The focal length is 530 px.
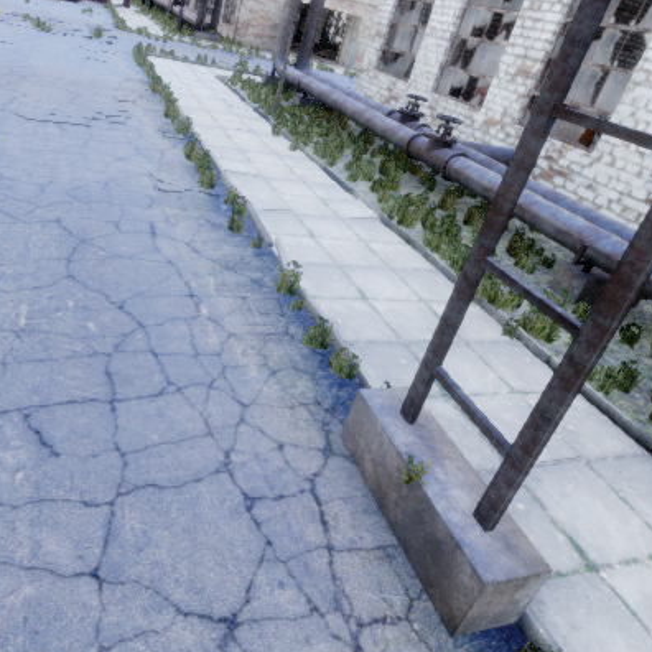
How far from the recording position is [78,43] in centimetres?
2052

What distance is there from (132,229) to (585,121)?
20.3ft

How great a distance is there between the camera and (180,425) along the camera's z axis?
4745mm

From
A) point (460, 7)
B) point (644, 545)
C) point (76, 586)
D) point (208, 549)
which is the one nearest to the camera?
point (76, 586)

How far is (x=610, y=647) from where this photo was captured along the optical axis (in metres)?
4.39

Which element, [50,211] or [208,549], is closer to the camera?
[208,549]

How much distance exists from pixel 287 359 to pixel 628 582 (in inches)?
135

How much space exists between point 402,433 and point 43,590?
2.81 meters

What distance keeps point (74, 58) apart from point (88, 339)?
17419 millimetres

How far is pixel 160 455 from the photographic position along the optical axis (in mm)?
4419

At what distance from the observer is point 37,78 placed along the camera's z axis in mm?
13652

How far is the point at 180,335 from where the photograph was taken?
5.80 metres

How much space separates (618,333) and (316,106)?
1420 centimetres

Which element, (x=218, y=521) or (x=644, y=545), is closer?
(x=218, y=521)

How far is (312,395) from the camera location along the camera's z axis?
223 inches

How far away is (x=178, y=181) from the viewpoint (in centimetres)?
966

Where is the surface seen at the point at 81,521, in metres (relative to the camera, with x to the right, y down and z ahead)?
(-1.74, 1.35, 3.74)

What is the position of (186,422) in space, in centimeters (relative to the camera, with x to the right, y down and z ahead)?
(-128, 84, 480)

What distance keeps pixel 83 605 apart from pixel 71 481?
0.91 metres

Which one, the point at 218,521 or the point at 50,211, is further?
the point at 50,211

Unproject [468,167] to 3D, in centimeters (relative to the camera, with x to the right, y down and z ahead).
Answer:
(310, -360, 1188)

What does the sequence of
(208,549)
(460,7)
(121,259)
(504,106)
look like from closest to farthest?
1. (208,549)
2. (121,259)
3. (504,106)
4. (460,7)

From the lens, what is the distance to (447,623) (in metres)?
4.07
